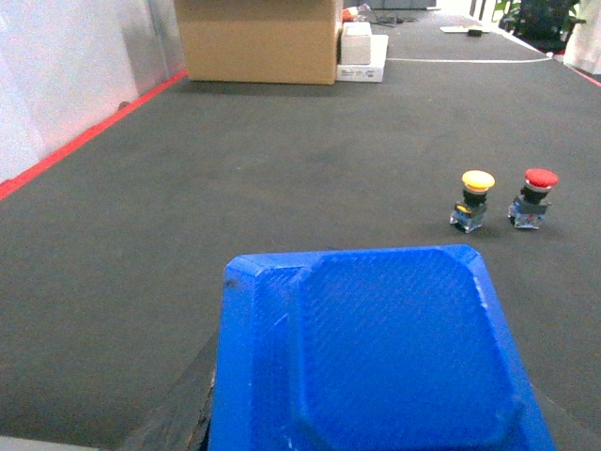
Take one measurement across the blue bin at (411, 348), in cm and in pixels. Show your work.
True size ≈ 5.0 cm
Opposite edges: (219, 348), (516, 348)
Apparent size = 516 − 219 = 297 px
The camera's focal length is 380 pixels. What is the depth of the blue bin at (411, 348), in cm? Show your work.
Depth = focal length × true size ÷ apparent size = 380 × 5.0 ÷ 297 = 6.4 cm
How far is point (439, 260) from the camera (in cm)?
6.8
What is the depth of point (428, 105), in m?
0.98
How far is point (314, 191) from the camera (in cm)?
63.1
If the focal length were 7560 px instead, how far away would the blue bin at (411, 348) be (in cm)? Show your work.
Depth = focal length × true size ÷ apparent size = 7560 × 5.0 ÷ 297 = 127.3 cm
